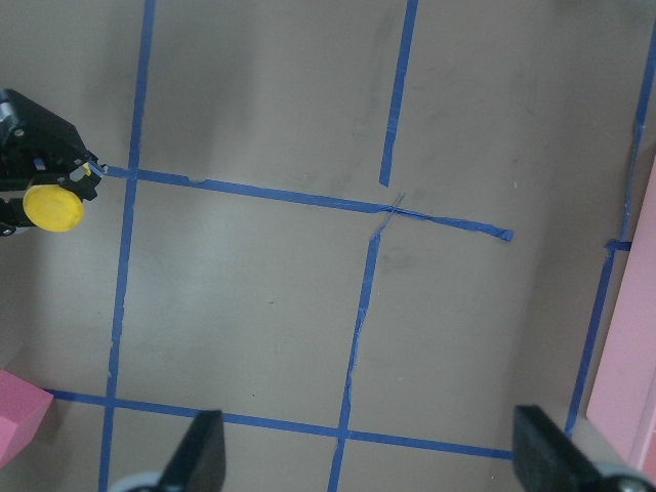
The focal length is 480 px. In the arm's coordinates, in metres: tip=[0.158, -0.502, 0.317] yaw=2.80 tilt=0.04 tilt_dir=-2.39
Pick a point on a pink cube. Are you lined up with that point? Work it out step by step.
Pink cube: pixel (24, 402)
Spot straight below the gripper: (339, 283)
Error right in the picture ~ -0.309 m
Error up in the picture ~ -0.107 m
Picture right, in the arm's axes = (cos(yaw), sin(yaw)) = (cos(2.80), sin(2.80)) = (-0.942, 0.335)
Picture up, in the arm's axes = (-sin(yaw), cos(yaw)) = (-0.335, -0.942)
Move = error right * picture right + error up * picture up = -0.309 * (-0.942, 0.335) + (-0.107) * (-0.335, -0.942) = (0.327, -0.003) m
Target = tip + move = (0.158, -0.502) + (0.327, -0.003) = (0.485, -0.505) m
Length of the move = sqrt(0.327**2 + (-0.003)**2) = 0.327 m
Lined up (within 0.02 m)? 0.327 >= 0.02, so no
